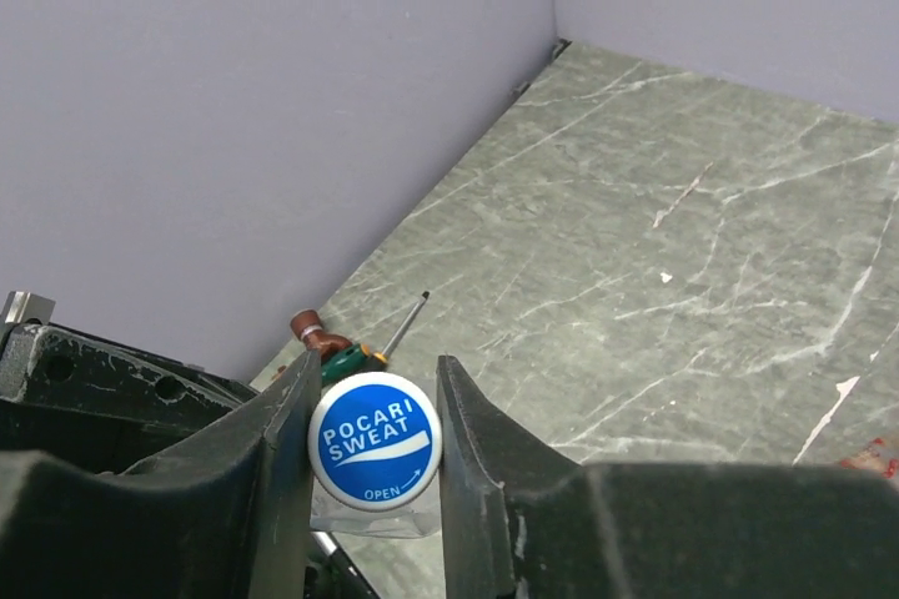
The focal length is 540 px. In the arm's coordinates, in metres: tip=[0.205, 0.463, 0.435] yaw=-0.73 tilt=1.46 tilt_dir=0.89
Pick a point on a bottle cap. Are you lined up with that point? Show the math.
Bottle cap: pixel (375, 448)
Where the gripper would land if it went straight down: (588, 557)
Error right in the picture ≈ 0.010 m, ignoring height (the point only appears left of the landing spot because of the viewpoint)
Error up in the picture ≈ -0.031 m, ignoring height (the point only appears above the landing spot because of the viewpoint)
Picture right, in the arm's axes = (cos(yaw), sin(yaw)) = (cos(-0.73), sin(-0.73)) = (0.745, -0.667)
Picture up, in the arm's axes = (-sin(yaw), cos(yaw)) = (0.667, 0.745)
Move = error right × picture right + error up × picture up = 0.010 × (0.745, -0.667) + (-0.031) × (0.667, 0.745) = (-0.013, -0.030) m
New position = tip + move = (0.205, 0.463) + (-0.013, -0.030) = (0.192, 0.433) m
Distance to move = √((-0.013)² + (-0.030)²) = 0.033 m
Lined up (within 0.02 m)? 0.033 ≥ 0.02, so no
